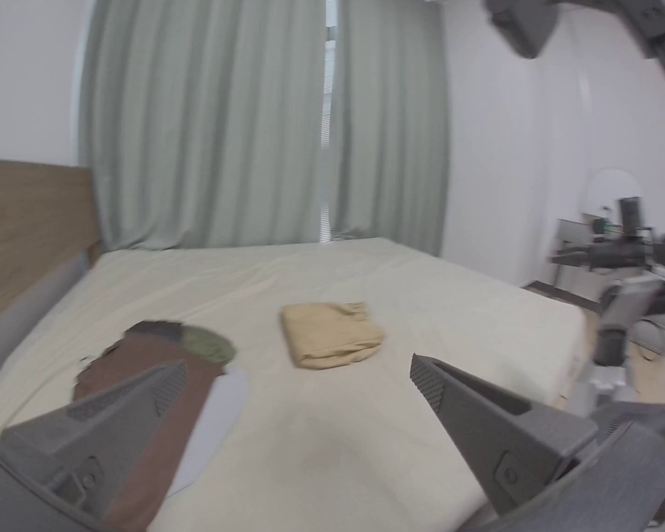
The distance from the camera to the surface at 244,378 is 17.4 in.
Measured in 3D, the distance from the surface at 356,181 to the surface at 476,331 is 51.5 in.
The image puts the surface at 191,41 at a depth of 33.5 in.
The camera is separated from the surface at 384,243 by 72.0 in.
